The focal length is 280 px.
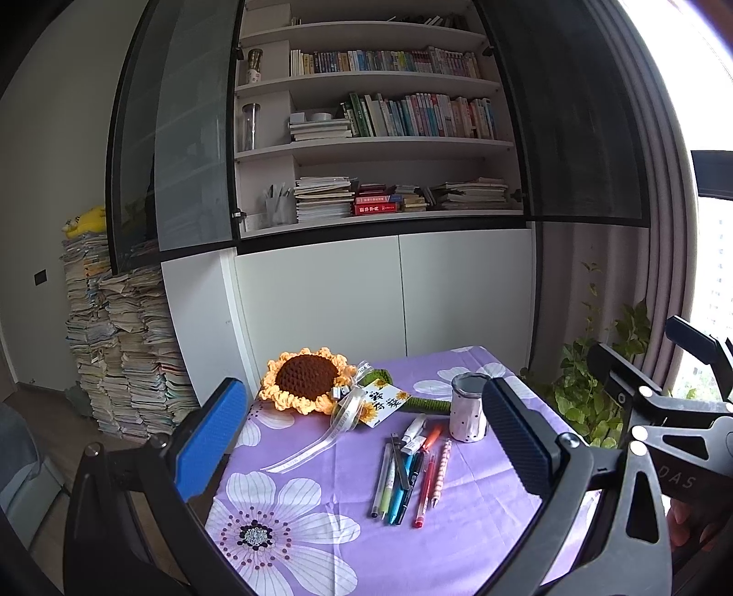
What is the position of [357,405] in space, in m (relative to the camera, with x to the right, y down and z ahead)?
(-0.018, 0.182, 0.459)

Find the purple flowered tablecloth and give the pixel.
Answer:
(329,546)

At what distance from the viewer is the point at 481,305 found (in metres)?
0.937

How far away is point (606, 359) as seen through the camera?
99 millimetres

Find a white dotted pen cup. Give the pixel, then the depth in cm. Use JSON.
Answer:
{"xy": [468, 406], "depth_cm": 37.6}

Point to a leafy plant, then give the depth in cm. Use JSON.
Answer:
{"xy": [595, 394], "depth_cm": 54.5}

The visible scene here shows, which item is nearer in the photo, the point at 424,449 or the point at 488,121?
the point at 424,449

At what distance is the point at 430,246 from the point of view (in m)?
0.863

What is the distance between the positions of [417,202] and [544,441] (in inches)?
36.47

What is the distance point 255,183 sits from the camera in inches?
32.83

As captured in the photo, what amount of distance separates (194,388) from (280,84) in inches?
43.08

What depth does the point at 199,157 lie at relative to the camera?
674mm

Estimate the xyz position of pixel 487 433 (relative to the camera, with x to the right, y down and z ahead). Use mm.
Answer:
(198, 223, 400)

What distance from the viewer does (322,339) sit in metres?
0.892

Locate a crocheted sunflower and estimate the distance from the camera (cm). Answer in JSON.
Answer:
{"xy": [309, 381], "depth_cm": 52.0}

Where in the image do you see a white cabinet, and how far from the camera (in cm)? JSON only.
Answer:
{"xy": [366, 294], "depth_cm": 87.4}

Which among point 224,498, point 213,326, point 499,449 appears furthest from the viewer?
point 213,326

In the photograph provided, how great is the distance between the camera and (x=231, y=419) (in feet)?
0.304

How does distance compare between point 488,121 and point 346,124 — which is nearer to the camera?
point 346,124

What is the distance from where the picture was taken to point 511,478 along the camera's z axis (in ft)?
0.975

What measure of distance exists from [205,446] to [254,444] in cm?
43.2

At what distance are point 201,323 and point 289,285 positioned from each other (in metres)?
0.311

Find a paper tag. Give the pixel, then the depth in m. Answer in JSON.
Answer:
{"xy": [382, 404], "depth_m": 0.486}
